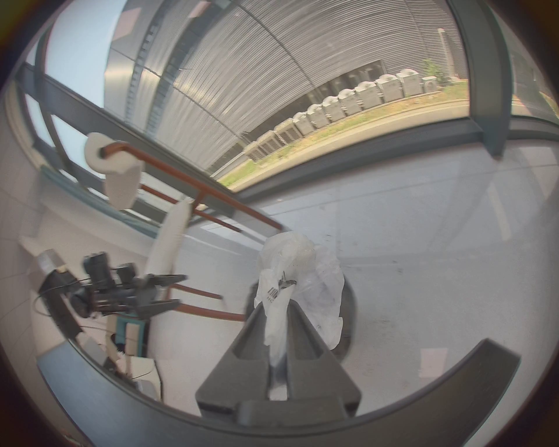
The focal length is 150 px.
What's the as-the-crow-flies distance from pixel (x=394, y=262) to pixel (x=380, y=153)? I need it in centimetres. 39.8 centimetres
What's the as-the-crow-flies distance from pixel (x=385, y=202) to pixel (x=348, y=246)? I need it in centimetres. 19.9 centimetres
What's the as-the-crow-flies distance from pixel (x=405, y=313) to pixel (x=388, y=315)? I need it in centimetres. 4.7 centimetres
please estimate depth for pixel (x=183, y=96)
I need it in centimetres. 46.4 centimetres
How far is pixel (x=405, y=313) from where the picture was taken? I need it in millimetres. 288 millimetres
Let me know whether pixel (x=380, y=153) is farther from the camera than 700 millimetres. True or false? false
